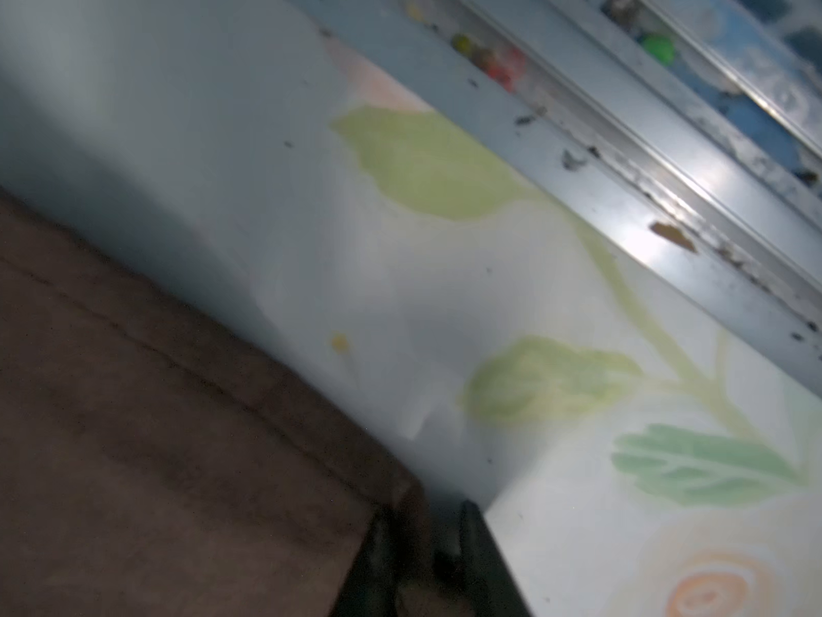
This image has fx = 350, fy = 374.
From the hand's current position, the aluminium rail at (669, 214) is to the right.
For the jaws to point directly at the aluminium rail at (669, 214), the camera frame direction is up.
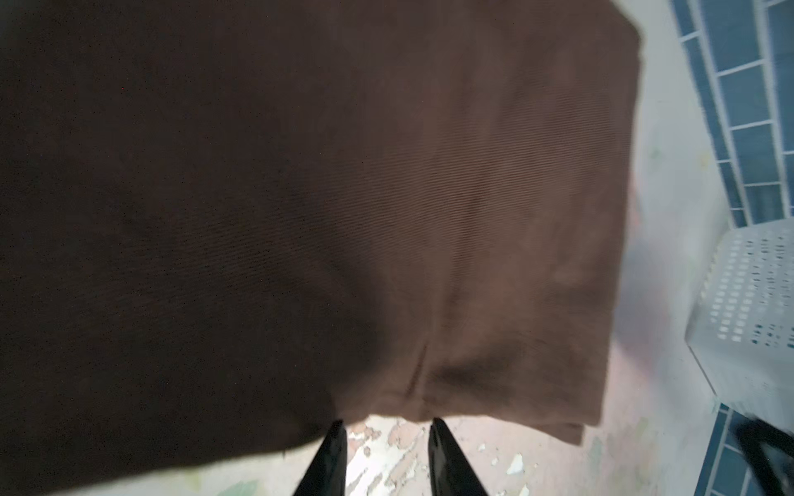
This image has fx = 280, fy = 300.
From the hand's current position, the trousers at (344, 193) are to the left.
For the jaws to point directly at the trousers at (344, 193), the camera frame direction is up.
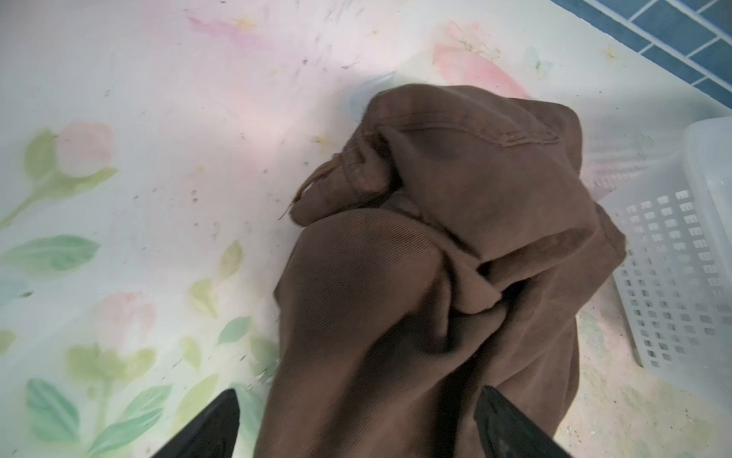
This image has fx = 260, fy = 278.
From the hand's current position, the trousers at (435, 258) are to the right.
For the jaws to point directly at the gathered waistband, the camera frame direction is up.
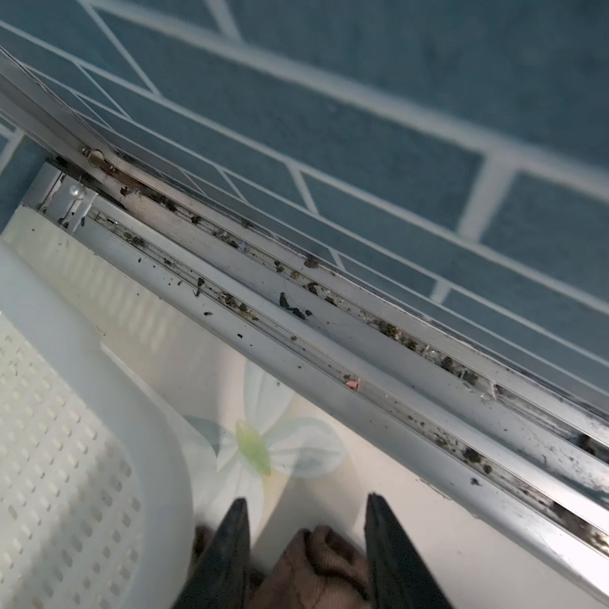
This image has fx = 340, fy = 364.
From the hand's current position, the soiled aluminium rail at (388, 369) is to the right.
